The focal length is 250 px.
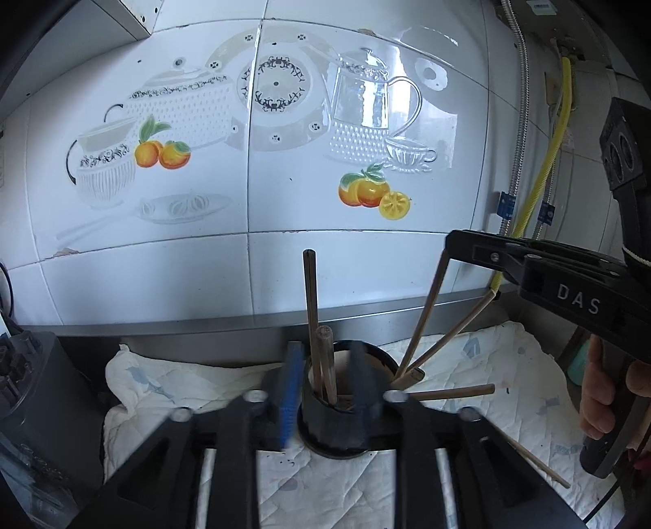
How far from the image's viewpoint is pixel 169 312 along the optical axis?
0.898ft

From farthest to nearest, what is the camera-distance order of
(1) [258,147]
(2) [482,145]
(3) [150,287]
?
(2) [482,145]
(3) [150,287]
(1) [258,147]

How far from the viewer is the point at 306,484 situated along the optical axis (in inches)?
8.48

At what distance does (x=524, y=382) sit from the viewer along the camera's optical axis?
0.34 m

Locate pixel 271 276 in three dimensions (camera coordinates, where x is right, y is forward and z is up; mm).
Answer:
(-65, 295, 7)

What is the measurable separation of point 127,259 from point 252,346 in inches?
7.58

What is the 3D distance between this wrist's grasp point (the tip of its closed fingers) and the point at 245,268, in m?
0.18

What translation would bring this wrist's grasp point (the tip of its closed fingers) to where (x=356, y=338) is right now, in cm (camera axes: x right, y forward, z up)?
(4.4, 22.0, -4.5)

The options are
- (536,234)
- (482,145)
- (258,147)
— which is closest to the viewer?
(258,147)

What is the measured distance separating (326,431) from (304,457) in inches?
2.43

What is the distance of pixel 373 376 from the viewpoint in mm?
95

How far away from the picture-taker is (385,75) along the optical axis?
0.21 metres

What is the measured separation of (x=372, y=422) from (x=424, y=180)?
30.4 centimetres

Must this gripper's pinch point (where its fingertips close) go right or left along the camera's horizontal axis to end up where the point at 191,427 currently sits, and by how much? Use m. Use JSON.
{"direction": "left", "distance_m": 0.043}

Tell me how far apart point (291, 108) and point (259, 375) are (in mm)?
325

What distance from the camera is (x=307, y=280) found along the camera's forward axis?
0.15 metres

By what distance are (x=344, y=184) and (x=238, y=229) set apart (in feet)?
0.41

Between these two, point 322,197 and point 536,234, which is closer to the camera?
point 322,197

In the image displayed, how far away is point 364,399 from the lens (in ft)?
0.26

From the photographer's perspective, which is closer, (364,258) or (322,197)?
(322,197)

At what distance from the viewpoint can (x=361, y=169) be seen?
0.857 ft

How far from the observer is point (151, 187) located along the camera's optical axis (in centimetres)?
20.0

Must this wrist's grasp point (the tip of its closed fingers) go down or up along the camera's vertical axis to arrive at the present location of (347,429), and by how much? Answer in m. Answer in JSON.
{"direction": "down", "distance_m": 0.115}

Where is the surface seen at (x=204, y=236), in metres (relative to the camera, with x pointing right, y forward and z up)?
(-0.132, 0.247, 0.051)

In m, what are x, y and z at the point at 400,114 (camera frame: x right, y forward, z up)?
(0.088, 0.236, 0.198)

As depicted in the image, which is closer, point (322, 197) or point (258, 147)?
point (258, 147)

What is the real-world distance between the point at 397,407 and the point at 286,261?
0.24m
